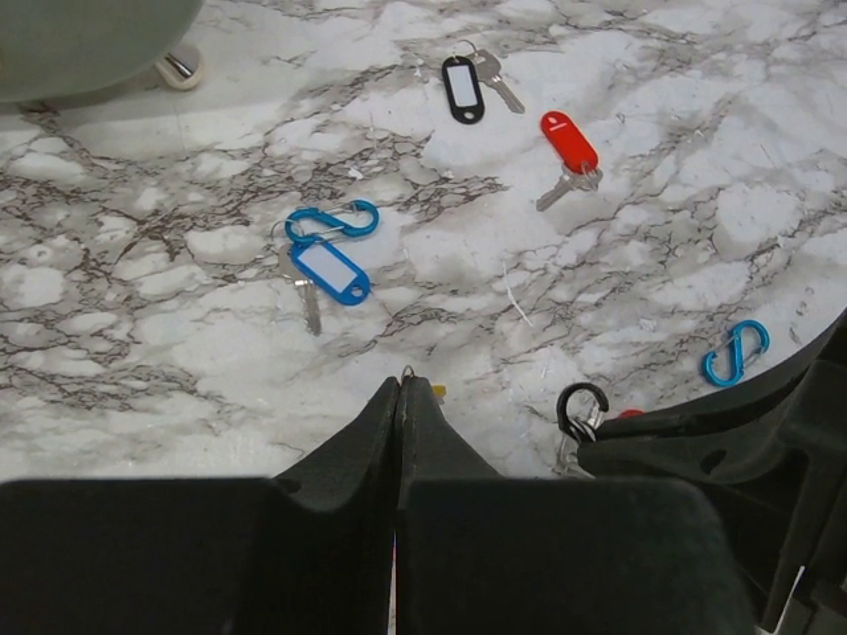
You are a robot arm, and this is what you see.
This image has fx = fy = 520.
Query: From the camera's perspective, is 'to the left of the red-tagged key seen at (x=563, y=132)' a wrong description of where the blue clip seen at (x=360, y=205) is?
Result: no
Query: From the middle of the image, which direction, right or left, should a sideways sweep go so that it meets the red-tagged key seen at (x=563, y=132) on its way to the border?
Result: right
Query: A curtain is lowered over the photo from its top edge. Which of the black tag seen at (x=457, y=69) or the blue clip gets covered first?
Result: the black tag
